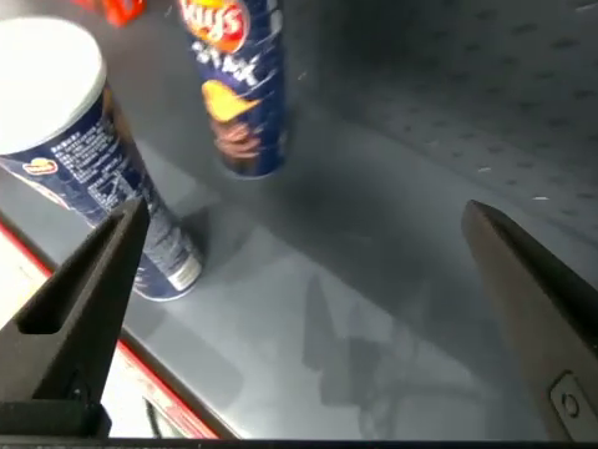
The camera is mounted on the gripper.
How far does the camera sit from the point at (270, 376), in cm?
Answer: ~30.6 centimeters
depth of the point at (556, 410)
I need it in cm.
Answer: ~8.3 centimeters
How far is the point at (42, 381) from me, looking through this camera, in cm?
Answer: ~6.3 centimeters
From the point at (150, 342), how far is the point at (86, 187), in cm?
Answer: ~18.8 centimeters
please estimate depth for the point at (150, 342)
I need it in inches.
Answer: ~12.5 inches
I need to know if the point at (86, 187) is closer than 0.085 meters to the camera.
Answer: No
